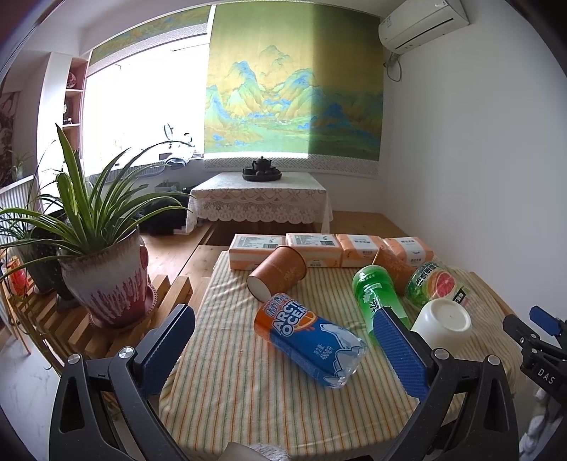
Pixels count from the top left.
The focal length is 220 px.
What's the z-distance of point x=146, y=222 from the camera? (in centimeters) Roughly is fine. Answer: 129 cm
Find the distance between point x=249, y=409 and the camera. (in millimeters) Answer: 181 mm
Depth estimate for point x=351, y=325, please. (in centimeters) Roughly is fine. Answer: 30 cm
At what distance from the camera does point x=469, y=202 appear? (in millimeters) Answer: 816 mm
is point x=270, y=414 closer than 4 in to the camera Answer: No
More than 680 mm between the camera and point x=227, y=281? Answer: No
